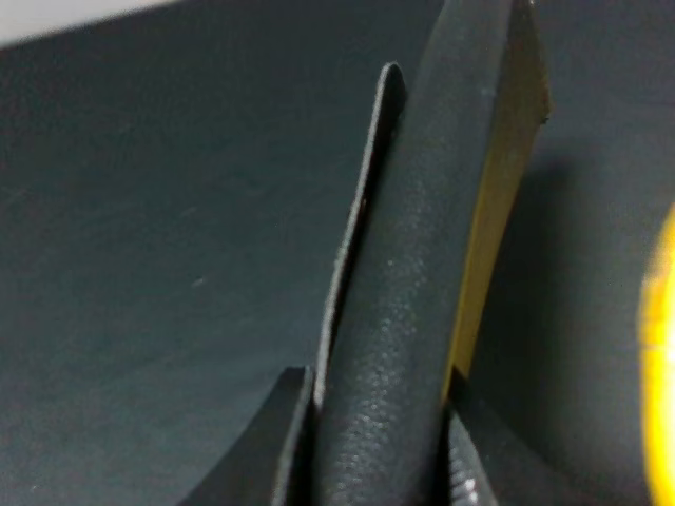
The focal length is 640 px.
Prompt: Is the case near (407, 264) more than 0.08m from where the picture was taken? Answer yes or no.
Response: Yes

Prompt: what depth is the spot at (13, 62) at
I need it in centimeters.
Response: 28.1

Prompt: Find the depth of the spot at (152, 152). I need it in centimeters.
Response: 26.3

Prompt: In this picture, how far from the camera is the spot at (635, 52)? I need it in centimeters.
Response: 28.3

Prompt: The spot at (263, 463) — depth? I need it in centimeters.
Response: 8.9

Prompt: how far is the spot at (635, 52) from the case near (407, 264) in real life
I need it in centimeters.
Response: 23.5

